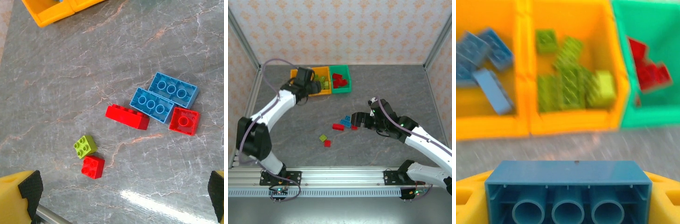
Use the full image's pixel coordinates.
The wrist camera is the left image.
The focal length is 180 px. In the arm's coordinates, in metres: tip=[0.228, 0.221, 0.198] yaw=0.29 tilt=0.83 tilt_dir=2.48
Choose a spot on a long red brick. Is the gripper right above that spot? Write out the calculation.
Long red brick: at (127, 116)
Where the gripper would land: (197, 158)
Gap right in the picture ≈ -0.091 m
Gap up in the picture ≈ 0.059 m
Picture right, in the arm's axes = (cos(yaw), sin(yaw)) = (cos(0.29), sin(0.29)) = (0.958, 0.286)
Picture up, in the arm's axes = (-sin(yaw), cos(yaw)) = (-0.286, 0.958)
Move = gap right × picture right + gap up × picture up = -0.091 × (0.958, 0.286) + 0.059 × (-0.286, 0.958) = (-0.104, 0.030) m
New position = tip + move = (0.228, 0.221) + (-0.104, 0.030) = (0.124, 0.251) m
Length of the move = √((-0.104)² + 0.030²) = 0.108 m
Lined up (within 0.02 m)? 0.108 ≥ 0.02, so no
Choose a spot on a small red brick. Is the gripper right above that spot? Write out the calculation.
Small red brick: at (93, 167)
Where the gripper would land: (197, 158)
Gap right in the picture ≈ -0.165 m
Gap up in the picture ≈ -0.020 m
Picture right, in the arm's axes = (cos(yaw), sin(yaw)) = (cos(0.29), sin(0.29)) = (0.958, 0.286)
Picture up, in the arm's axes = (-sin(yaw), cos(yaw)) = (-0.286, 0.958)
Move = gap right × picture right + gap up × picture up = -0.165 × (0.958, 0.286) + (-0.020) × (-0.286, 0.958) = (-0.152, -0.066) m
New position = tip + move = (0.228, 0.221) + (-0.152, -0.066) = (0.076, 0.155) m
Length of the move = √((-0.152)² + (-0.066)²) = 0.166 m
Lined up (within 0.02 m)? 0.166 ≥ 0.02, so no
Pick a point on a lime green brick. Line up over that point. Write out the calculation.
Lime green brick: at (85, 146)
Where the gripper would land: (197, 158)
Gap right in the picture ≈ -0.179 m
Gap up in the picture ≈ 0.015 m
Picture right, in the arm's axes = (cos(yaw), sin(yaw)) = (cos(0.29), sin(0.29)) = (0.958, 0.286)
Picture up, in the arm's axes = (-sin(yaw), cos(yaw)) = (-0.286, 0.958)
Move = gap right × picture right + gap up × picture up = -0.179 × (0.958, 0.286) + 0.015 × (-0.286, 0.958) = (-0.176, -0.037) m
New position = tip + move = (0.228, 0.221) + (-0.176, -0.037) = (0.052, 0.184) m
Length of the move = √((-0.176)² + (-0.037)²) = 0.180 m
Lined up before the move (within 0.02 m)? 0.180 ≥ 0.02, so no
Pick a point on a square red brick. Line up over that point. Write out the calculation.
Square red brick: at (184, 120)
Where the gripper would land: (197, 158)
Gap right in the picture ≈ -0.010 m
Gap up in the picture ≈ 0.049 m
Picture right, in the arm's axes = (cos(yaw), sin(yaw)) = (cos(0.29), sin(0.29)) = (0.958, 0.286)
Picture up, in the arm's axes = (-sin(yaw), cos(yaw)) = (-0.286, 0.958)
Move = gap right × picture right + gap up × picture up = -0.010 × (0.958, 0.286) + 0.049 × (-0.286, 0.958) = (-0.024, 0.044) m
New position = tip + move = (0.228, 0.221) + (-0.024, 0.044) = (0.204, 0.265) m
Length of the move = √((-0.024)² + 0.044²) = 0.050 m
Lined up before the move (within 0.02 m)? 0.050 ≥ 0.02, so no
